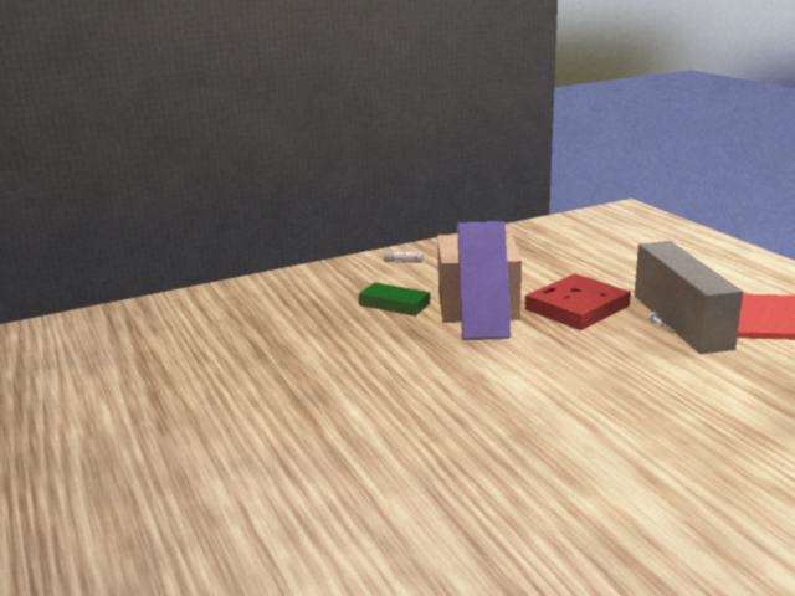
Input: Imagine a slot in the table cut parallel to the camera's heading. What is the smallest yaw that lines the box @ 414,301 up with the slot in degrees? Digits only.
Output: 61
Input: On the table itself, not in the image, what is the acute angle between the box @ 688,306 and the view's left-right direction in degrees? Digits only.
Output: 79
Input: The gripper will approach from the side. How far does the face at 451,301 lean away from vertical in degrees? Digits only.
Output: 0
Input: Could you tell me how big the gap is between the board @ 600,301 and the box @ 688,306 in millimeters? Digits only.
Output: 16
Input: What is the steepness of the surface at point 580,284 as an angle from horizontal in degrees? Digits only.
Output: 3
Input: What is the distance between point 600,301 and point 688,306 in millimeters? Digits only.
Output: 100
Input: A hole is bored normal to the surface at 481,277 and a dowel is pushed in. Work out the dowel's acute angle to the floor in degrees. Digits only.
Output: 33
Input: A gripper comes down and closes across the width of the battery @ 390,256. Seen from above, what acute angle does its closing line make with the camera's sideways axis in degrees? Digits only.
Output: 79
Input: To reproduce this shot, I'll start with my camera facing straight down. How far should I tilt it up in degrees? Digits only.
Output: 66
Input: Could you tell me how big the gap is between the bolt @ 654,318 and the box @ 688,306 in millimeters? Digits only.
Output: 4
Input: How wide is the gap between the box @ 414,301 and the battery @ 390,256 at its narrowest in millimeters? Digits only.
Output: 98
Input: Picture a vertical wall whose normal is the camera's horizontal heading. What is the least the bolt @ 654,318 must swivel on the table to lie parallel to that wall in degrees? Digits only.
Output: 73
